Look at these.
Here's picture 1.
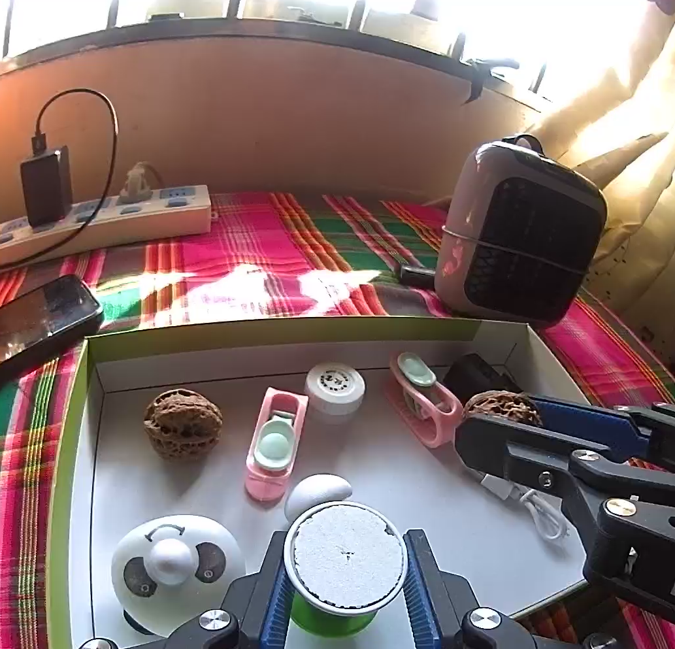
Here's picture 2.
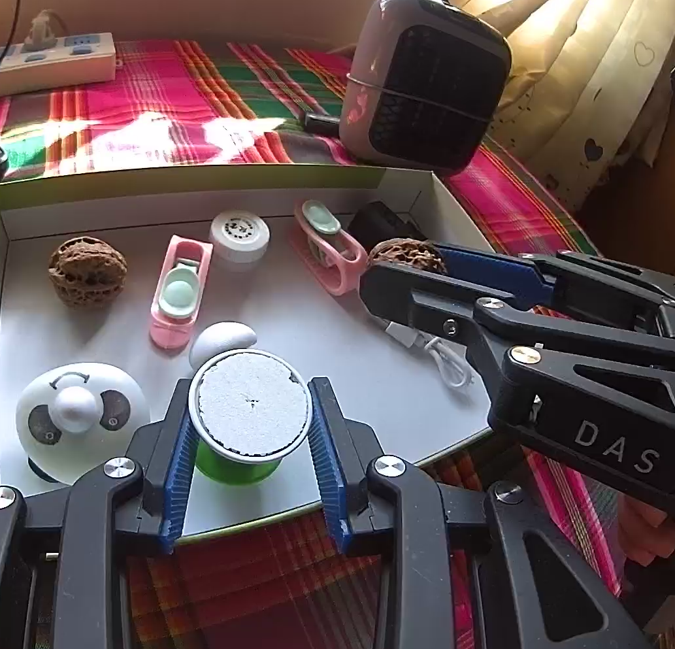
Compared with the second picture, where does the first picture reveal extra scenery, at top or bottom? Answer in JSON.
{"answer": "top"}
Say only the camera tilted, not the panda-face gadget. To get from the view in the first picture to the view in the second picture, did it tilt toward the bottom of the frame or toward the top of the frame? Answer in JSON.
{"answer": "toward the bottom of the frame"}
